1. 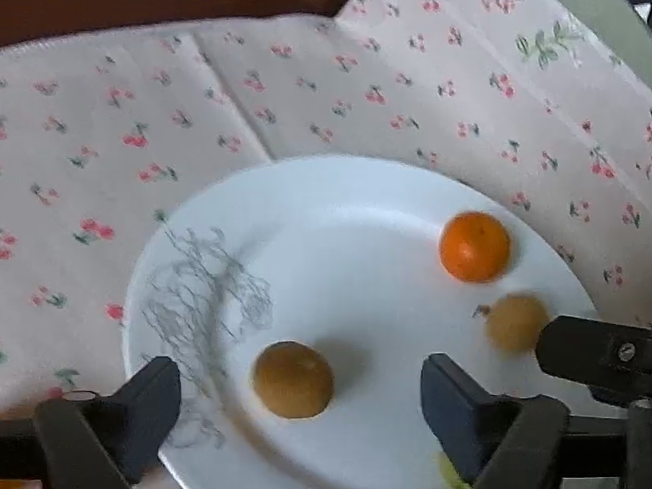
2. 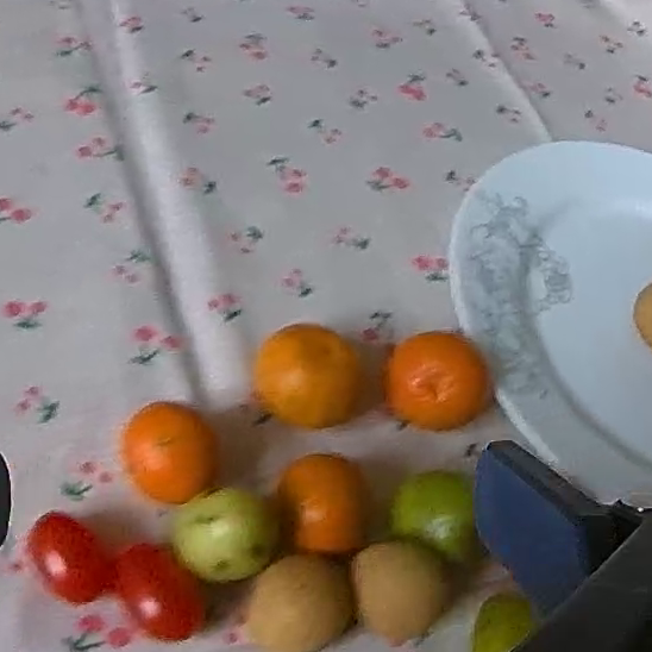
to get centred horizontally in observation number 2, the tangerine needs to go right.
